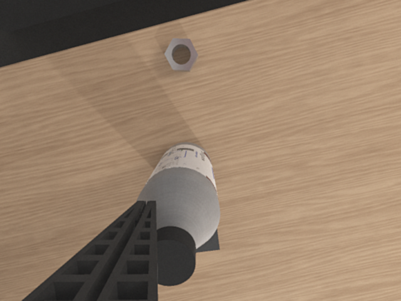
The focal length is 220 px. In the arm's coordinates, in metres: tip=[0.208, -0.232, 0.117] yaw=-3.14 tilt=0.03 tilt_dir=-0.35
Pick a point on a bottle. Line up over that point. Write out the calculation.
Bottle: pixel (182, 209)
Going straight down, the gripper lands at: (157, 182)
Gap right in the picture ~ 0.020 m
Gap up in the picture ~ -0.010 m
Picture right, in the arm's axes = (cos(yaw), sin(yaw)) = (cos(-3.14), sin(-3.14)) = (-1.000, -0.002)
Picture up, in the arm's axes = (-sin(yaw), cos(yaw)) = (0.002, -1.000)
Move = gap right * picture right + gap up * picture up = 0.020 * (-1.000, -0.002) + (-0.010) * (0.002, -1.000) = (-0.020, 0.010) m
Target = tip + move = (0.208, -0.232) + (-0.020, 0.010) = (0.188, -0.222) m
Distance to move = sqrt((-0.020)**2 + 0.010**2) = 0.022 m
Lined up before the move (within 0.02 m)? 0.022 >= 0.02, so no
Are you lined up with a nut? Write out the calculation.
Nut: pixel (177, 45)
Going straight down, the gripper lands at: (157, 182)
Gap right in the picture ~ 0.004 m
Gap up in the picture ~ 0.116 m
Picture right, in the arm's axes = (cos(yaw), sin(yaw)) = (cos(-3.14), sin(-3.14)) = (-1.000, -0.002)
Picture up, in the arm's axes = (-sin(yaw), cos(yaw)) = (0.002, -1.000)
Move = gap right * picture right + gap up * picture up = 0.004 * (-1.000, -0.002) + 0.116 * (0.002, -1.000) = (-0.004, -0.116) m
Target = tip + move = (0.208, -0.232) + (-0.004, -0.116) = (0.204, -0.348) m
Distance to move = sqrt((-0.004)**2 + (-0.116)**2) = 0.116 m
Lined up (within 0.02 m)? 0.116 >= 0.02, so no
